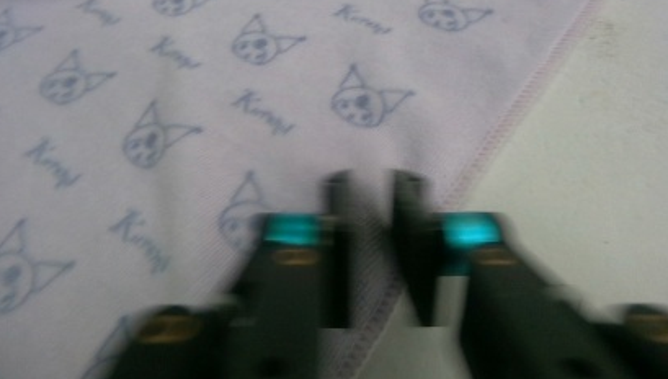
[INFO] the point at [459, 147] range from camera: 0.107 m
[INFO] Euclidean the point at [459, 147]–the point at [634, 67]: 0.087 m
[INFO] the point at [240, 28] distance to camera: 0.160 m
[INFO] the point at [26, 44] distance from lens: 0.165 m
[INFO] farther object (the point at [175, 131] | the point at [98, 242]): the point at [175, 131]
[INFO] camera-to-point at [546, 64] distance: 0.137 m
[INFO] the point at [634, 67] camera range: 0.133 m
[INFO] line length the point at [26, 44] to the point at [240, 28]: 0.102 m
